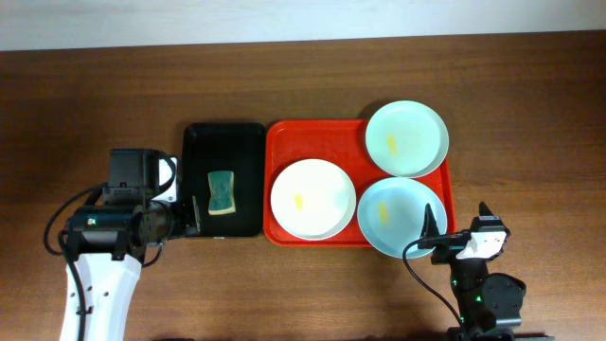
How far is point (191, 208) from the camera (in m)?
0.650
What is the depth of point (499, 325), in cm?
58.5
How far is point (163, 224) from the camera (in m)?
0.585
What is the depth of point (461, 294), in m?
0.685
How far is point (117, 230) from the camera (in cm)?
46.7
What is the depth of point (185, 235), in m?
0.649
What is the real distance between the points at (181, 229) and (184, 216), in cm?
2.0
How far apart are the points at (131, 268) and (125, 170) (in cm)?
12.9
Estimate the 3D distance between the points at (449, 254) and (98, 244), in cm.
52.1
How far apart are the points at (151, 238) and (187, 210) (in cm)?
14.1
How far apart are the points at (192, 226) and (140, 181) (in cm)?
13.4
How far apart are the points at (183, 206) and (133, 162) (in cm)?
13.7
